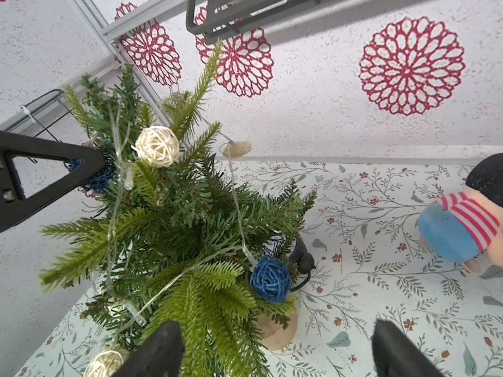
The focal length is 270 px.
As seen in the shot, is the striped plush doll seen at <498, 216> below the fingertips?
No.

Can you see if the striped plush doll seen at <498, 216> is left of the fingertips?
no

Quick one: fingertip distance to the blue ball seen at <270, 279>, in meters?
The gap is 0.102 meters.

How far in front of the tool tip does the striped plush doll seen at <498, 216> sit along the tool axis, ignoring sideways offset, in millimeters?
Roughly 232 millimeters.

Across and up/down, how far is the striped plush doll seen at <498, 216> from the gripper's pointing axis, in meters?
Move the gripper 0.283 meters right and 0.099 meters down.

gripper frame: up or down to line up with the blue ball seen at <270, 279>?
For pointing at the blue ball seen at <270, 279>, the required vertical shift in the end effector's frame is down.

